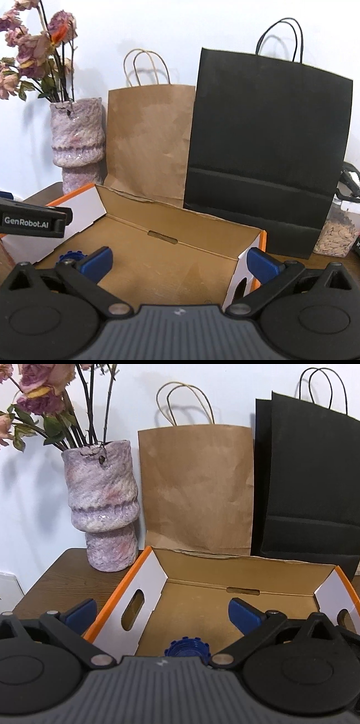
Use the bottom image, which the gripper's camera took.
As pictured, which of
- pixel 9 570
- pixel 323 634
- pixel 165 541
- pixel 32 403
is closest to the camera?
pixel 323 634

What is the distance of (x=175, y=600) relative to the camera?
0.312 metres

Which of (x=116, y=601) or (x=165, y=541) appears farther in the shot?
(x=165, y=541)

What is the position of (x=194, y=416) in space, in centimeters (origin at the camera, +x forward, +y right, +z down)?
(33.3, 3.2, -23.9)

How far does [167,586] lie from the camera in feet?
1.111

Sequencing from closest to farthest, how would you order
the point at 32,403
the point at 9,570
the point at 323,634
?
the point at 323,634 → the point at 32,403 → the point at 9,570

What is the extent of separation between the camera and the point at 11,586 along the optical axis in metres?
0.610

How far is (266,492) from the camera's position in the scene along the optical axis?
0.967 ft

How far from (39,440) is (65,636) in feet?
1.651

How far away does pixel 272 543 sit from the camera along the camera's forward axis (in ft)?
1.046

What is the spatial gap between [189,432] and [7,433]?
29.3 centimetres

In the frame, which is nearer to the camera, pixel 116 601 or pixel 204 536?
pixel 116 601

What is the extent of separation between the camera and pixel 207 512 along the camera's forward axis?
0.345 meters

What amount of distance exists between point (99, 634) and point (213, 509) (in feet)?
0.845

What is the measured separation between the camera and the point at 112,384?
0.192m

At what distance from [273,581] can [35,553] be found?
0.633 meters

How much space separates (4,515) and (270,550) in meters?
0.716

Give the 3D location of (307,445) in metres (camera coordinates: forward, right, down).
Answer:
(0.246, 0.198, -0.149)

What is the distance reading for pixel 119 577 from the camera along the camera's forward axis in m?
0.366

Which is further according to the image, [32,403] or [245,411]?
[245,411]

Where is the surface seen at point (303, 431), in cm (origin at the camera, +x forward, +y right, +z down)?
(23.8, 18.9, -16.9)

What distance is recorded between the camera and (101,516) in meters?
0.311

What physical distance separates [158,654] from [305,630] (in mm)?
198
